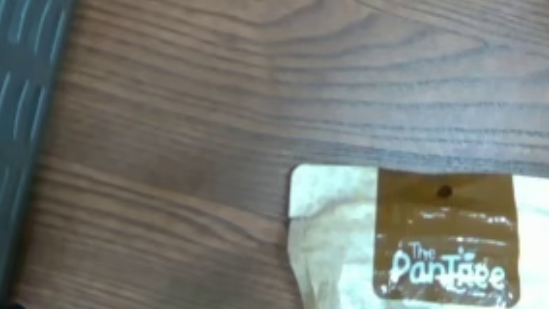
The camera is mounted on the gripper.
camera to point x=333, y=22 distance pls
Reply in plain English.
In this image, the depth of point x=333, y=22 is roughly 0.338 meters.
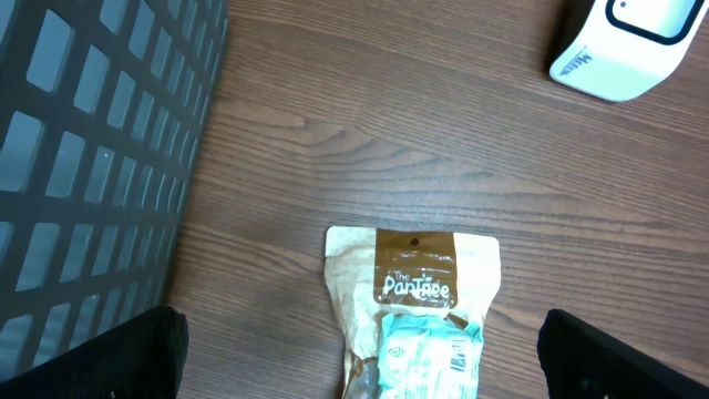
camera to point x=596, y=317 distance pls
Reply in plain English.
In this image, the depth of point x=596, y=317 is roughly 0.339 meters.
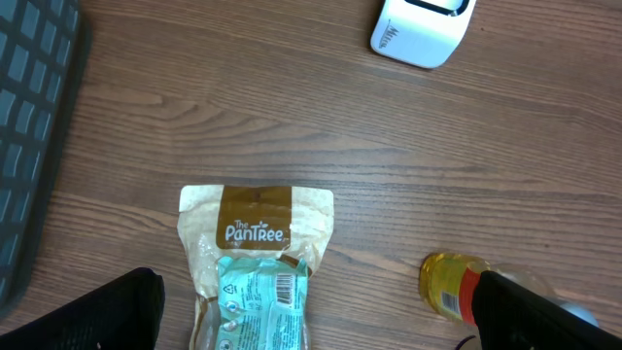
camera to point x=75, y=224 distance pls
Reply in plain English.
In this image, the depth of point x=75, y=224 is roughly 0.317 meters.
